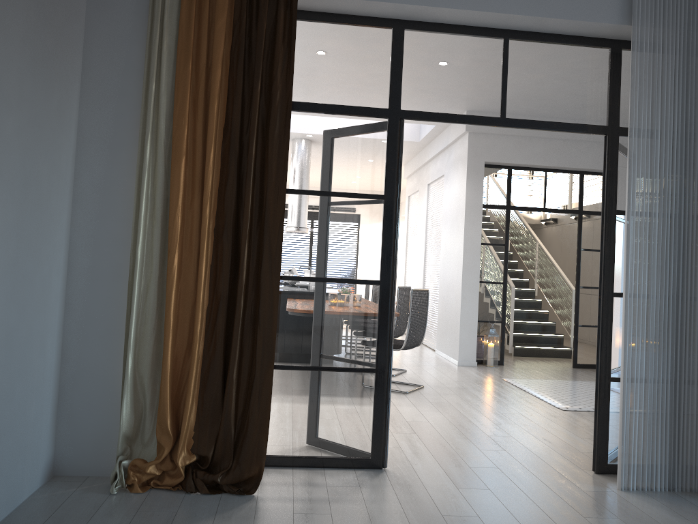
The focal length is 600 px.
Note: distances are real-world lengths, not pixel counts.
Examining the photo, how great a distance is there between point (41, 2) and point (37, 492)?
232 centimetres

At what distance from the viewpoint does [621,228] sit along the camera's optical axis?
378cm

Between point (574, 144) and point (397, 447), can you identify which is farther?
point (574, 144)

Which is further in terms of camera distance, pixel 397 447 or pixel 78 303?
pixel 397 447

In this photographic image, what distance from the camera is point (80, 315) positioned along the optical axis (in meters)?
3.24

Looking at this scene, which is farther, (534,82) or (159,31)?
(534,82)

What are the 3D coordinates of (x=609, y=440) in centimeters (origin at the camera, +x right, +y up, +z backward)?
(160, -119, -372)

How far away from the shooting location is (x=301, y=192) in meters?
3.59

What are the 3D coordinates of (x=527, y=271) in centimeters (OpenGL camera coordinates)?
(436, -63, -1479)

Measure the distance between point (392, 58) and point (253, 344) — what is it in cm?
188

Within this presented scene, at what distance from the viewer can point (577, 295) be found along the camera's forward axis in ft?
27.1

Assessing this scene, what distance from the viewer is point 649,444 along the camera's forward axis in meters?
3.46

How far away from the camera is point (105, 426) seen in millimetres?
3226

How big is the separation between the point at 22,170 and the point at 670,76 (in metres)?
3.51

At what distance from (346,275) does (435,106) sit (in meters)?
1.17

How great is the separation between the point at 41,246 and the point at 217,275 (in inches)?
33.5

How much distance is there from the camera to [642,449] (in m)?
3.47

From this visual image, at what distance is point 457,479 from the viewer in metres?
3.46

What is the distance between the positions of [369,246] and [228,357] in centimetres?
105

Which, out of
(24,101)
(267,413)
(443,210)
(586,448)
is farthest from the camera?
(443,210)

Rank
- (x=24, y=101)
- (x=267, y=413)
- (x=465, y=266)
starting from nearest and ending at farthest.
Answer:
(x=24, y=101)
(x=267, y=413)
(x=465, y=266)

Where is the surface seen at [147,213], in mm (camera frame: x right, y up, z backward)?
(-1074, 172, -3223)

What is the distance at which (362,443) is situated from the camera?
11.7 ft
